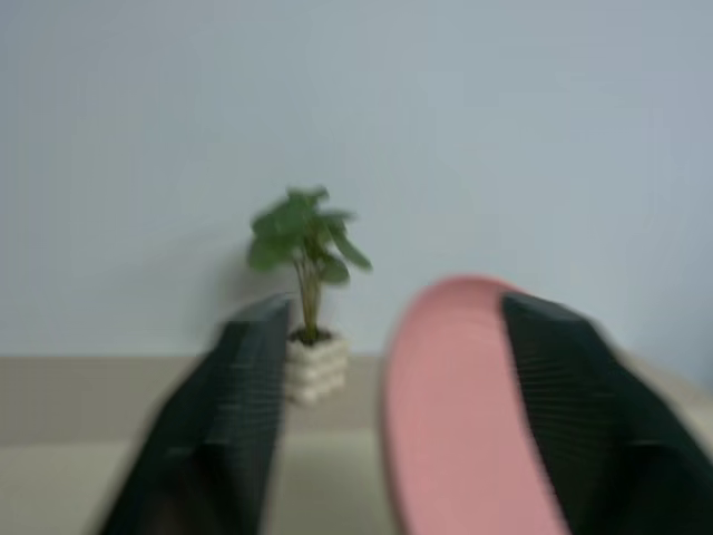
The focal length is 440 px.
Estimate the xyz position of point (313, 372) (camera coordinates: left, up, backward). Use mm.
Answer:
(60, -139, -591)

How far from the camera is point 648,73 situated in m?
0.80

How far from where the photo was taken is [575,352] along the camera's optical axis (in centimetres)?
7.3

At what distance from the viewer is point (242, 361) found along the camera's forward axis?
2.75 inches

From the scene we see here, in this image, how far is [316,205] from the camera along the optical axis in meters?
0.60

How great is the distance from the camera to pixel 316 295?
2.059ft

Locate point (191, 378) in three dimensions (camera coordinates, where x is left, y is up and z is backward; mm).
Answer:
(26, -17, -69)

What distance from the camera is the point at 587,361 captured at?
70mm

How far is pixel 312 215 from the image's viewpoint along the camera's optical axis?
58.5 centimetres

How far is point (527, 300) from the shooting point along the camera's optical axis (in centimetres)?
9.5

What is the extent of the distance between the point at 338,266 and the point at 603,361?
21.46 inches

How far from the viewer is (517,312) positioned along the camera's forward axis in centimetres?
9.5

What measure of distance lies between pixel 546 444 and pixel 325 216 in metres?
0.53

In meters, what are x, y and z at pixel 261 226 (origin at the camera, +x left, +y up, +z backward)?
(0.126, 0.054, -0.571)
